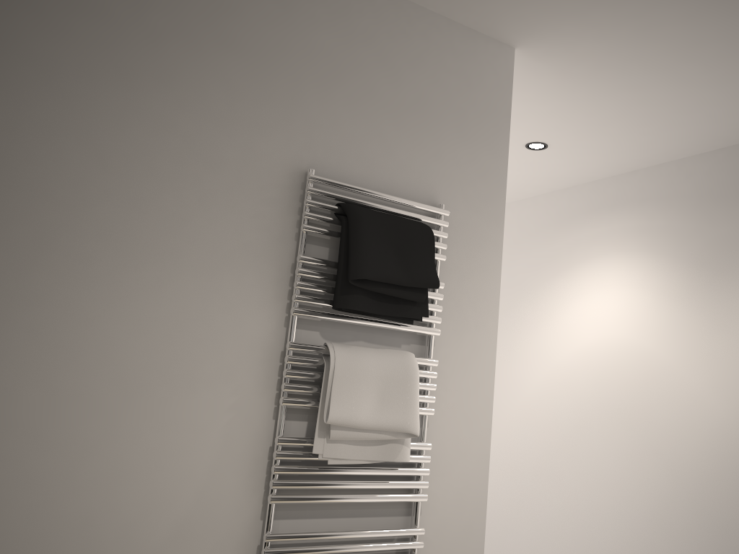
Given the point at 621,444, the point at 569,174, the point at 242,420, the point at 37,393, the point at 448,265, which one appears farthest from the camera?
the point at 569,174

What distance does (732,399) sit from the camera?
2654 millimetres

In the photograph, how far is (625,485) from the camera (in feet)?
9.87

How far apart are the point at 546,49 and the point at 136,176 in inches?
57.1

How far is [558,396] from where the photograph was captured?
3.45 meters

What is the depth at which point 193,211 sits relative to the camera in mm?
1580

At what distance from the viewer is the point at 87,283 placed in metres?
1.44

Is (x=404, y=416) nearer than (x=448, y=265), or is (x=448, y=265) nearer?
(x=404, y=416)

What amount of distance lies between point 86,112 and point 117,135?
0.27ft

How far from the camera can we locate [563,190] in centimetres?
369

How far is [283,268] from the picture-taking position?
5.53ft

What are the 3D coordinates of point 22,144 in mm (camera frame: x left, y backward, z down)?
(760, -1403, -244)

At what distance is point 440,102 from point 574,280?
1.83 m

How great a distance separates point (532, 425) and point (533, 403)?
0.40ft

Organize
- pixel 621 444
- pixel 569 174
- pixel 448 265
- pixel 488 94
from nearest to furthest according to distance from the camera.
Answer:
1. pixel 448 265
2. pixel 488 94
3. pixel 621 444
4. pixel 569 174

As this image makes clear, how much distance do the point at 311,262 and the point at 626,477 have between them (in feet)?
7.10

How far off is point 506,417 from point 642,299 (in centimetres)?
112

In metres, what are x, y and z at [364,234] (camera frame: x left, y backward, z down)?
(0.01, -1.68, -0.06)

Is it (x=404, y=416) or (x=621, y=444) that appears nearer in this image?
(x=404, y=416)

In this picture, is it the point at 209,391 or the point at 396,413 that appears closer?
the point at 209,391

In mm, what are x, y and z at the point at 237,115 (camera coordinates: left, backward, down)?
(345, -1666, -367)

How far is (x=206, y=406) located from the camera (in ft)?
5.07

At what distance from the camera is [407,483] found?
1757 millimetres
